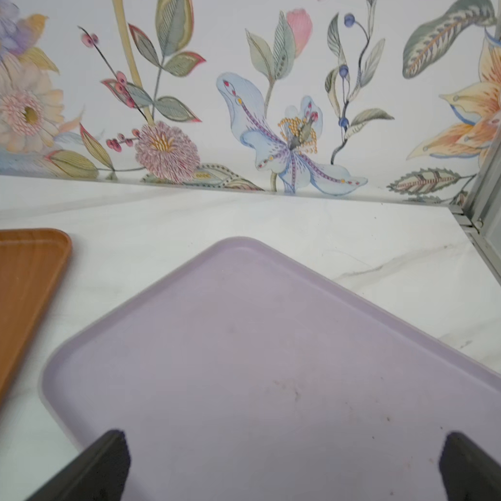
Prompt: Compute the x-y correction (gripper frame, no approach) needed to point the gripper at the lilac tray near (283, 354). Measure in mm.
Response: 3 left and 85 down

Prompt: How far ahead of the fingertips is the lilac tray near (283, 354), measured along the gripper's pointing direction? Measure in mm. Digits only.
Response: 143

